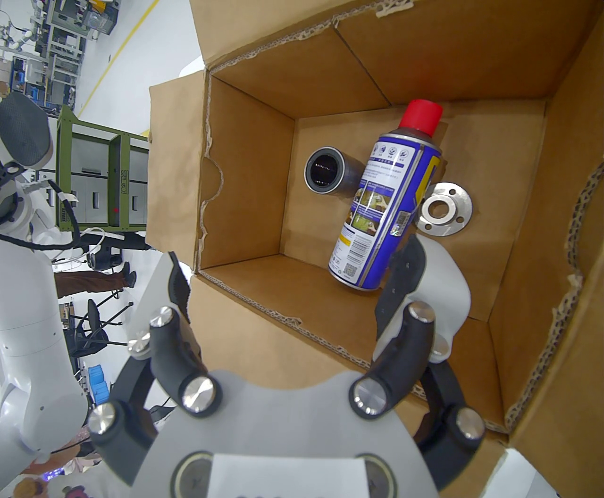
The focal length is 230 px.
Which one's further back, the metal cylinder at (325, 171) or the labelled blue spray can at (387, 198)?
The metal cylinder
Could you estimate how far the flange disc at (446, 208) is from the camera? No need to be exact.
23 cm
How far away from the viewer does the spot at (262, 257) sit? No need to be exact.
35 cm
I need to know: is the spot at (462, 368) over 9 cm from the camera? Return a boolean.
True
Which one's nearer, the spot at (363, 177) or the spot at (153, 283)?
The spot at (153, 283)
Please tell me the depth of the spot at (361, 119) as seen from the camera. No need to be exact.
28 cm
Can you tell how far the spot at (510, 328) is from the camera? No need to be exact.
15 cm
